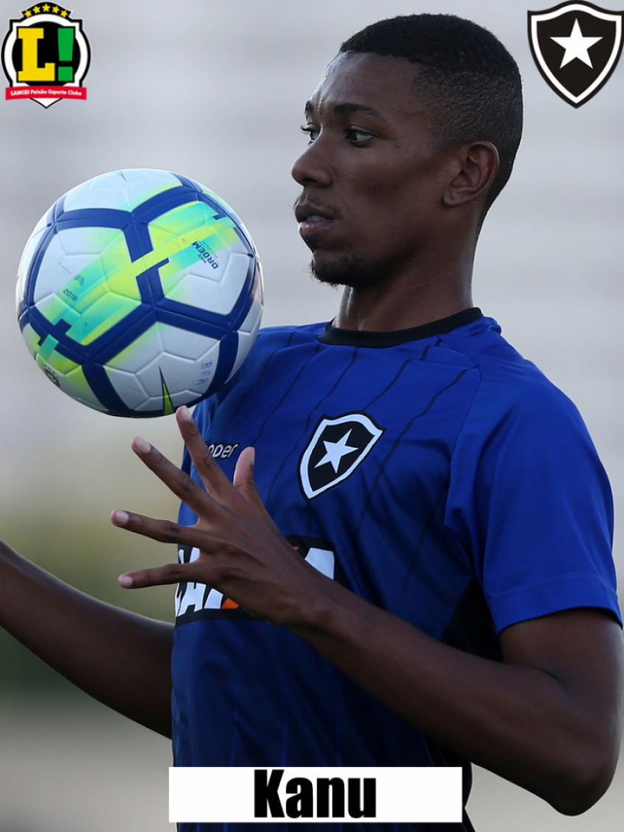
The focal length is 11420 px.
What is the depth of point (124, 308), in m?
9.37
